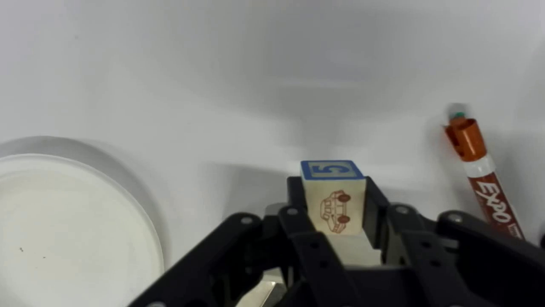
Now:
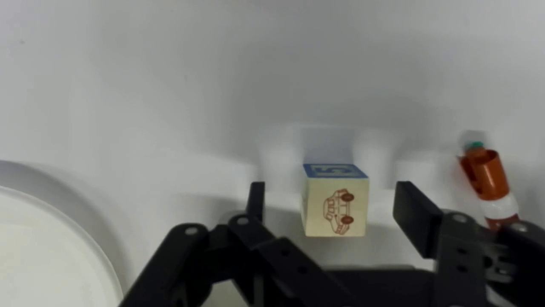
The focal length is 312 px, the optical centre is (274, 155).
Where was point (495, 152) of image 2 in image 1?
[474, 120]
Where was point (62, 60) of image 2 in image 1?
[111, 52]
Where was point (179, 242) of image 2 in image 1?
on the gripper
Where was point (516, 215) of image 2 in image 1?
[493, 174]
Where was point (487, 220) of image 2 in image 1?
[469, 179]
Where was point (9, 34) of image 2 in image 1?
[68, 32]
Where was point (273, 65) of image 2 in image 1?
[286, 51]
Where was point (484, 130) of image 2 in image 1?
[466, 102]
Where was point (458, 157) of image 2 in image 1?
[443, 127]
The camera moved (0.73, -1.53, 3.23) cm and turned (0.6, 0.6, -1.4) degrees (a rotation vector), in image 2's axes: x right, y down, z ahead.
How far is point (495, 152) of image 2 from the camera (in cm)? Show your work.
Match in image 1: (474, 120)
Lens distortion: small
Without the rotation = (474, 120) rotated by (-0.6, -0.6, 1.4) degrees = (470, 128)
Shift in x = 470 - 495 = -25 px
Pixels from centre = 470 - 274 = 196 px
Depth = (focal length · move right - pixels from centre · move ahead) / shift = (312 · 0.73 - 196 · 3.23) / (-25) = (227.76 - 633.08) / (-25) = -405.32 / (-25) = 16.2 cm
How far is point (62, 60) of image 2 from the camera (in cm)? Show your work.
Match in image 1: (111, 52)
Lens distortion: small
Without the rotation = (111, 52) rotated by (-0.6, -0.6, 1.4) degrees = (110, 51)
Shift in x = 110 - 62 = 48 px
Pixels from centre = 110 - 274 = -164 px
Depth = (focal length · move right - pixels from centre · move ahead) / shift = (312 · 0.73 - (-164) · 3.23) / 48 = (227.76 - (-529.72)) / 48 = 757.48 / 48 = 15.8 cm
